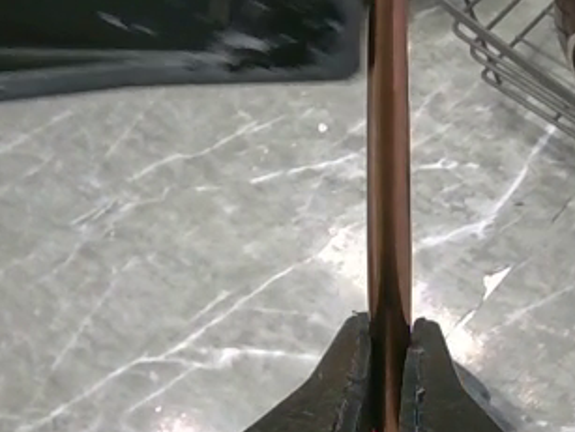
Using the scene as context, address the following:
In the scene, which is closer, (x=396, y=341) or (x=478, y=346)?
(x=396, y=341)

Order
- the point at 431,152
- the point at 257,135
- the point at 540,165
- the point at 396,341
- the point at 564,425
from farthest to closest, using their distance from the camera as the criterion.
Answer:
the point at 257,135 > the point at 431,152 > the point at 540,165 > the point at 564,425 > the point at 396,341

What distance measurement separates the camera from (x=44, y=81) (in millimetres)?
104

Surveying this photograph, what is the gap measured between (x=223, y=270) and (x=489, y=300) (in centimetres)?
19.3

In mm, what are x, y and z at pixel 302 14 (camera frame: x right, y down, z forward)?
(2, -25, 94)

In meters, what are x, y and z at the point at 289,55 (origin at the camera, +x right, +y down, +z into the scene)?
(0.000, -0.021, 0.097)

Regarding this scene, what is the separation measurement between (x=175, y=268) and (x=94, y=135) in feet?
0.48

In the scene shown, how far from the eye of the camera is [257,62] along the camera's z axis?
0.10m

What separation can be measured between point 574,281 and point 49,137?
43.9 centimetres

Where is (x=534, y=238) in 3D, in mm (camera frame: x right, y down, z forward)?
(162, 15, 467)

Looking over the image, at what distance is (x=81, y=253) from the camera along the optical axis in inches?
23.44

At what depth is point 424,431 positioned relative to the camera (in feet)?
0.28

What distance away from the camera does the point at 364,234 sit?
51.4 cm

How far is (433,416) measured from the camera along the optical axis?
0.09 meters

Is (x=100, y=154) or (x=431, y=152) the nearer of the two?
(x=431, y=152)

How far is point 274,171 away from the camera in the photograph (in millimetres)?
560

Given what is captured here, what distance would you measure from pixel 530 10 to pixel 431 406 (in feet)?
1.64

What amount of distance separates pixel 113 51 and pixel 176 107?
522 millimetres

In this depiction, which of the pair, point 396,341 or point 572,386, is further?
point 572,386

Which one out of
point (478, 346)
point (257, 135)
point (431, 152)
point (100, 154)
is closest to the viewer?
point (478, 346)

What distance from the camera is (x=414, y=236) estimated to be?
0.50 meters

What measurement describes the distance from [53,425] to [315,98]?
30.3 centimetres

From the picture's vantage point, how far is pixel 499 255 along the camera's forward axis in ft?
1.55
